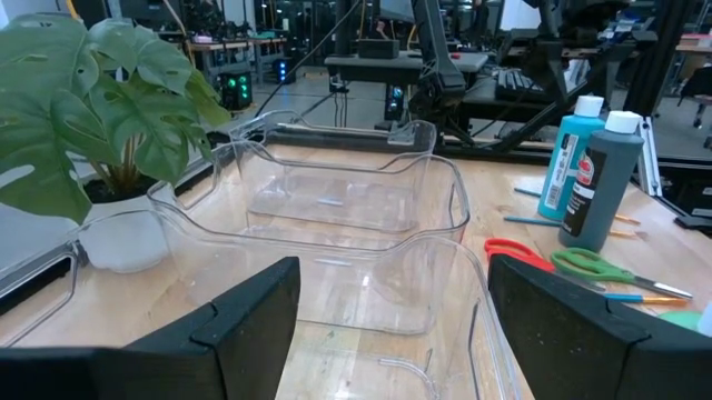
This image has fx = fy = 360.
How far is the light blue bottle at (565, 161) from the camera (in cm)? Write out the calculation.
Real size ≈ 16.3 cm
Edges: (541, 214), (595, 97)
Apparent size = √((595 - 541)² + (214 - 97)²) = 129 px
Depth = focal length × real size / apparent size = 360 × 16.3 / 129 = 45.5 cm
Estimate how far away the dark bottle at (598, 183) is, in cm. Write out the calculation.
Real size ≈ 15.7 cm
Edges: (574, 246), (627, 111)
Apparent size = √((627 - 574)² + (246 - 111)²) = 145 px
Depth = focal length × real size / apparent size = 360 × 15.7 / 145 = 39.0 cm
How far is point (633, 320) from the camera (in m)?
0.065
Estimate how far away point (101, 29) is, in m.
0.262
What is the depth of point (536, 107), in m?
0.973
